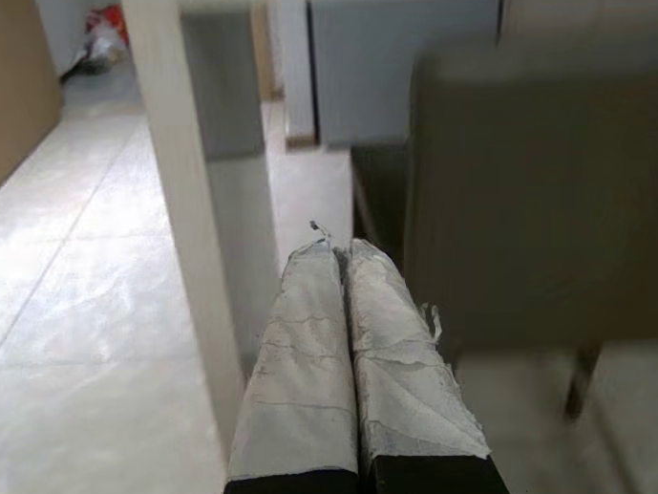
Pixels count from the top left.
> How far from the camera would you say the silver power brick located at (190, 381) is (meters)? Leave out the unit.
Not in frame.
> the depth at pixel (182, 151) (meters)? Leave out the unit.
0.51
